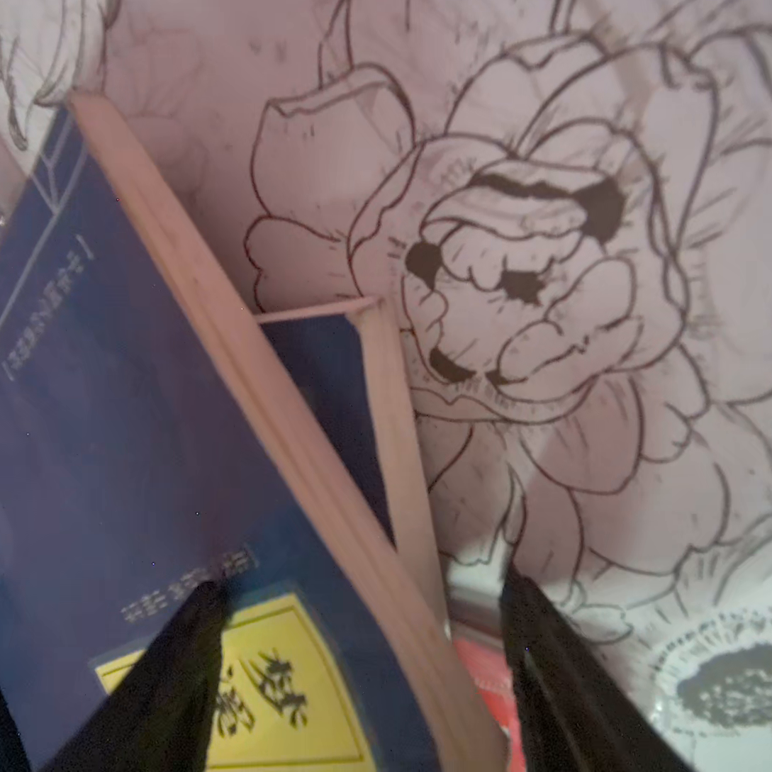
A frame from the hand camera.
- In this wrist-cam shot, is the yellow label on the left or the right side of the fingers?
- Left.
- Where along the depth axis is the yellow label, counting from the camera? Use meters. A rough figure will do.
- 0.09 metres.
- Determine, in the wrist camera frame, whether the TCP must shift up or down to point straight at the yellow label.
- Down.
